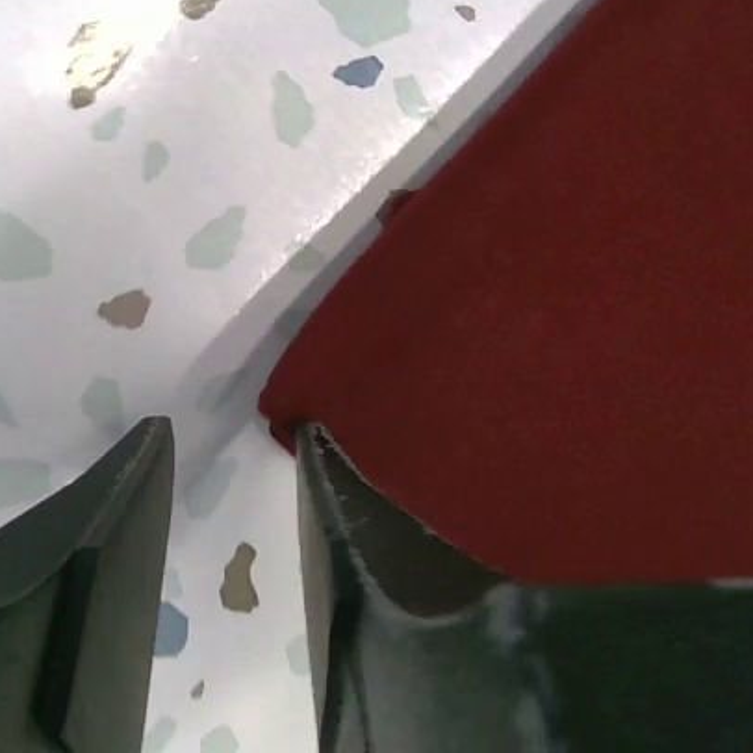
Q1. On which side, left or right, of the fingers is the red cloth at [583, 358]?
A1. Right!

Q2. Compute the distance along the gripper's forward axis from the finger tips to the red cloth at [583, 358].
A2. 2.7 cm forward.

